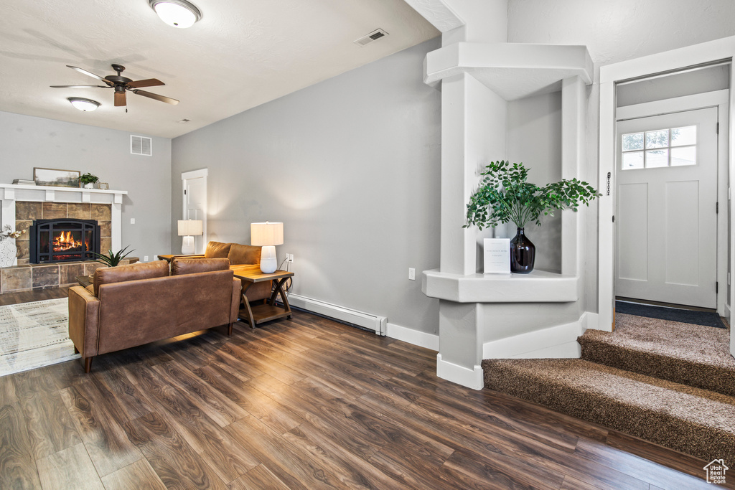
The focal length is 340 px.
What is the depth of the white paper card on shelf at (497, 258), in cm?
253.7
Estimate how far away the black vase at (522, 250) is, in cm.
256.8
